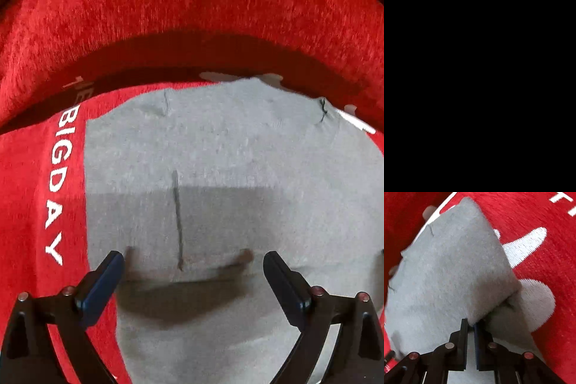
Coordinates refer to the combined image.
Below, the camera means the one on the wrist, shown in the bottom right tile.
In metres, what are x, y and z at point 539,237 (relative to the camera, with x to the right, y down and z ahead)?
(0.064, -0.054, 0.105)

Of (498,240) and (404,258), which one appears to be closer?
(498,240)

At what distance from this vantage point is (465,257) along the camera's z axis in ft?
0.457

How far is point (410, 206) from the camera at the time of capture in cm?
16.3

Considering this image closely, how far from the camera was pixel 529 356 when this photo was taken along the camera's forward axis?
6.4cm

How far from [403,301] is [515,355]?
247 millimetres

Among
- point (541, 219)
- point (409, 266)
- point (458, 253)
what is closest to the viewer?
point (541, 219)

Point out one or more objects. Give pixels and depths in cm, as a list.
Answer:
- garment (450, 270): 14.8 cm

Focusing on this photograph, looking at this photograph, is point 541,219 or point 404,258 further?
point 404,258

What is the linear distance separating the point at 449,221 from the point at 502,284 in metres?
0.127

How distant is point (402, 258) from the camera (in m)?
0.256

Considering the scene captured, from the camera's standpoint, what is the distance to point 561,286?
95 millimetres

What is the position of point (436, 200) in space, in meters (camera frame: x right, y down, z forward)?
(-0.090, -0.192, 0.190)

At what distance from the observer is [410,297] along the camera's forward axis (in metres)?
0.200

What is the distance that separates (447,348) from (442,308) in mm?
91

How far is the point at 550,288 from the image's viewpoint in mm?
100

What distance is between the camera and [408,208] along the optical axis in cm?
16.3

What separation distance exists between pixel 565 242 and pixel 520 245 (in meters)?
0.051
